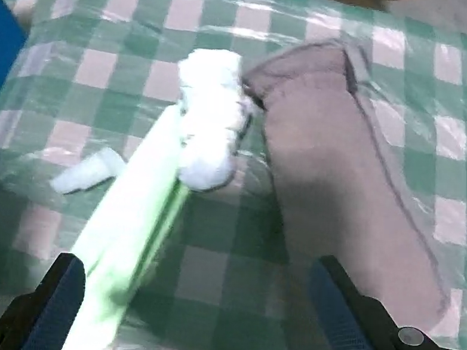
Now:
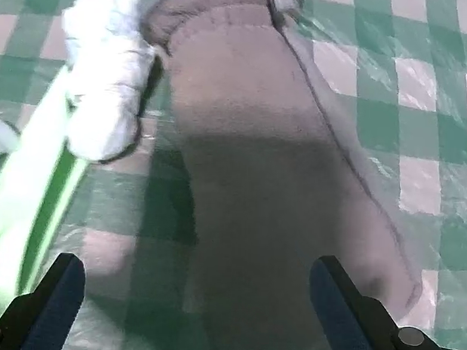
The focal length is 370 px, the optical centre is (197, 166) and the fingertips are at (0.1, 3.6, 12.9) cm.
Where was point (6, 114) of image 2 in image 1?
[111, 143]
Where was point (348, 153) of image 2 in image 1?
[399, 194]
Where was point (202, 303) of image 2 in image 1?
[282, 310]
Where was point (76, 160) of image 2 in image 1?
[181, 188]
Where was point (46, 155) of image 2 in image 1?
[154, 182]
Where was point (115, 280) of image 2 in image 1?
[208, 288]
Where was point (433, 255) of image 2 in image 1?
[458, 277]
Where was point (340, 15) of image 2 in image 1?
[393, 78]
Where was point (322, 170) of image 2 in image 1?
[379, 206]
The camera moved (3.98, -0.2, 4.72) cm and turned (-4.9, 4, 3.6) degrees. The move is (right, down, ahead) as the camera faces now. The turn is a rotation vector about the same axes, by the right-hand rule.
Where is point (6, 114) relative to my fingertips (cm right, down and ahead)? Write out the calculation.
Same point in image 1: (111, 143)
Lens distortion: too large to triangulate
Depth by eye ≈ 21.3 cm
Right of the camera ≈ -12.2 cm
Down from the camera ≈ -3.3 cm
Offset = (right, down, depth) - fingertips = (-12.2, -3.3, 21.3) - (0.1, 3.6, 12.9) = (-12.3, -6.9, 8.4) cm
Between the fingers? no
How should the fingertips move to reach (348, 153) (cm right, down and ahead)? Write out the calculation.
Same point in image 1: (399, 194)
Lens distortion: too large to triangulate
Depth by eye ≈ 17.4 cm
Right of the camera ≈ 7.6 cm
Down from the camera ≈ -0.7 cm
Offset = (right, down, depth) - fingertips = (7.6, -0.7, 17.4) - (0.1, 3.6, 12.9) = (7.5, -4.3, 4.5) cm
Between the fingers? no
